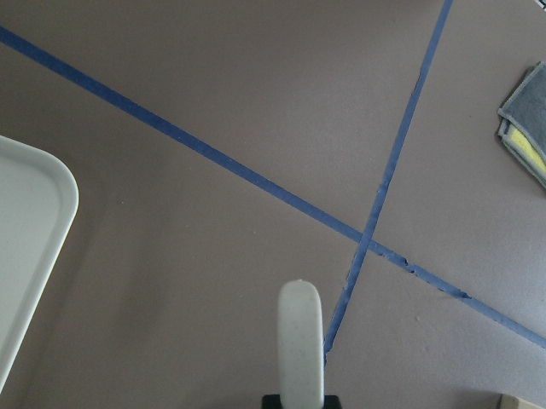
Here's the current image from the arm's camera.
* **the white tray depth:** 26.1 cm
